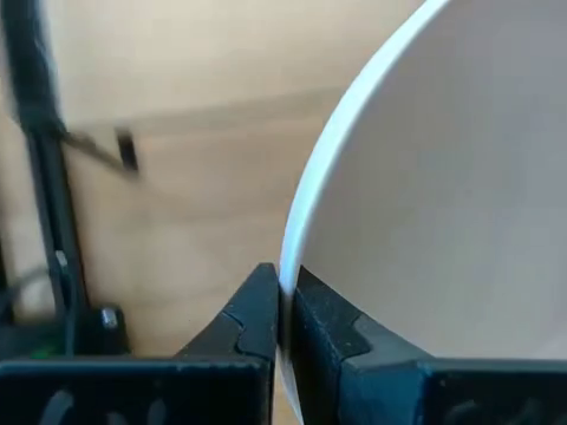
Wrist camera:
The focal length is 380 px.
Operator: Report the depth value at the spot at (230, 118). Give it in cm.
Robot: About 31.1 cm
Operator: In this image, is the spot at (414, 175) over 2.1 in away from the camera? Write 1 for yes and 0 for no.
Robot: 1
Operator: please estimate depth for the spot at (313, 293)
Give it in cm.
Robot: About 8.6 cm
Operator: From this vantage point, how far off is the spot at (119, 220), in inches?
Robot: About 11.2 in
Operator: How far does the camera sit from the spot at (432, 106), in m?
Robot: About 0.111 m
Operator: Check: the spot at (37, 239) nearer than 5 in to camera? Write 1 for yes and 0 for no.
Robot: 0
